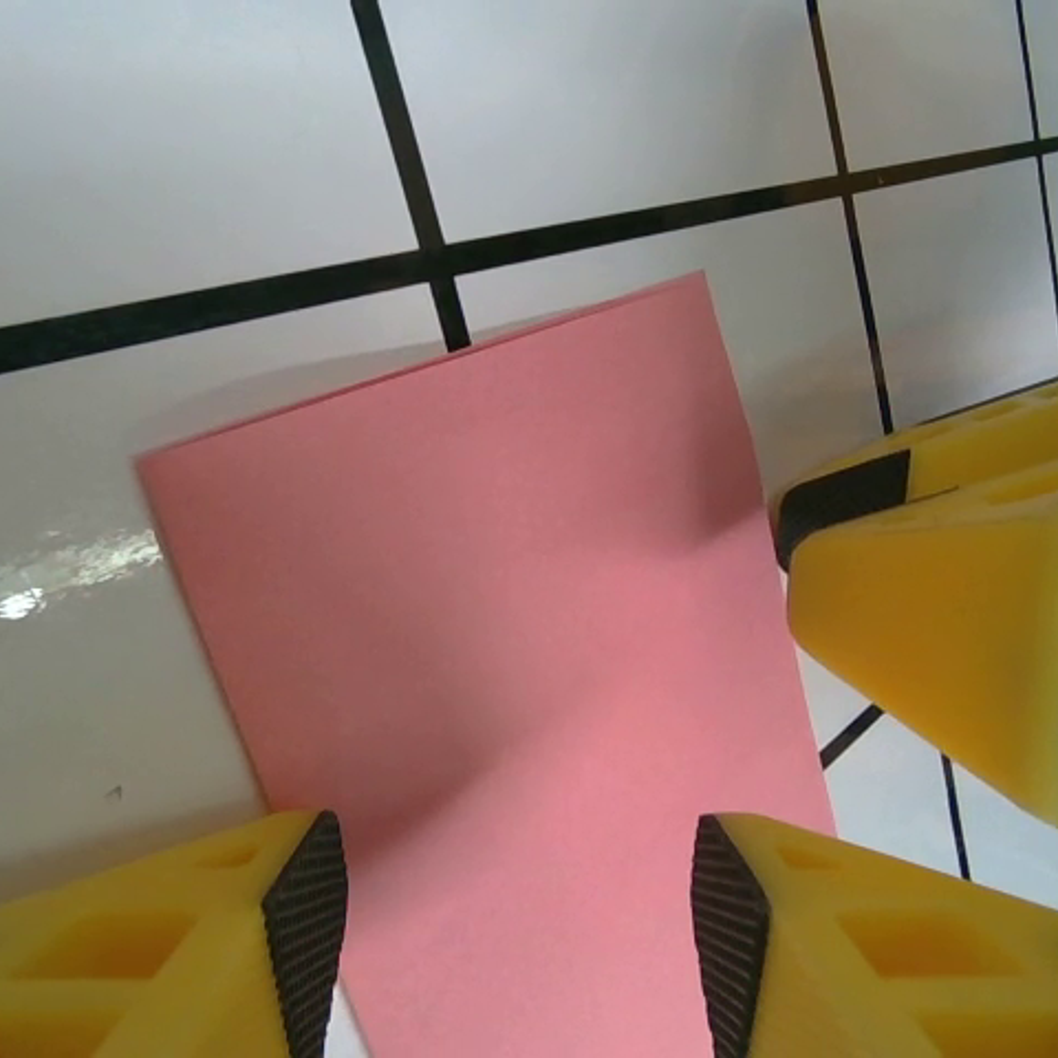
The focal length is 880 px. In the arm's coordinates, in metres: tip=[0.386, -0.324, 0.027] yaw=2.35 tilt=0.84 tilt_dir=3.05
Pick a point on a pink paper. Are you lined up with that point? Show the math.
Pink paper: at (477, 574)
Where the gripper would land if lowered vertically: (428, 817)
Offset right in the picture ≈ 0.007 m
Offset up in the picture ≈ 0.030 m
Picture right, in the arm's axes = (cos(yaw), sin(yaw)) = (cos(2.35), sin(2.35)) = (-0.703, 0.711)
Picture up, in the arm's axes = (-sin(yaw), cos(yaw)) = (-0.711, -0.703)
Move = offset right × picture right + offset up × picture up = 0.007 × (-0.703, 0.711) + 0.030 × (-0.711, -0.703) = (-0.026, -0.016) m
New position = tip + move = (0.386, -0.324) + (-0.026, -0.016) = (0.360, -0.340) m
Distance to move = √((-0.026)² + (-0.016)²) = 0.031 m
Lined up (within 0.02 m)? 0.031 ≥ 0.02, so no
